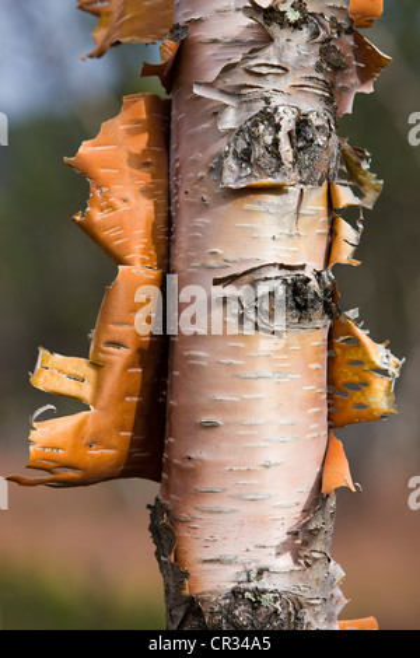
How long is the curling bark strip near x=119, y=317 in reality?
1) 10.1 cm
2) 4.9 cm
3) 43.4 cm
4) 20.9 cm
4
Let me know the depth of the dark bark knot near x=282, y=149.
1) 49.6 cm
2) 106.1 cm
1
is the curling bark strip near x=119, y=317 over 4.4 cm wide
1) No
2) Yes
2
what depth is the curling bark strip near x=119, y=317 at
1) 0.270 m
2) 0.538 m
2
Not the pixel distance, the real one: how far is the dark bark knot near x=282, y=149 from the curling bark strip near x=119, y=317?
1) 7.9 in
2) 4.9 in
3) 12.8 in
2
